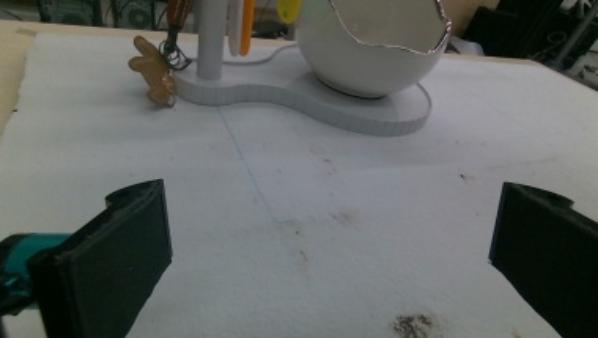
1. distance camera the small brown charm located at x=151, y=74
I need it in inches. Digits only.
9.8
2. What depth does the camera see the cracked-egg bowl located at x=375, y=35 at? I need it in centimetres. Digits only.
36.3
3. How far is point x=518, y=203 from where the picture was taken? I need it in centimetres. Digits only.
8.1
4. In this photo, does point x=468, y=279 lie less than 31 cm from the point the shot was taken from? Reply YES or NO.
YES
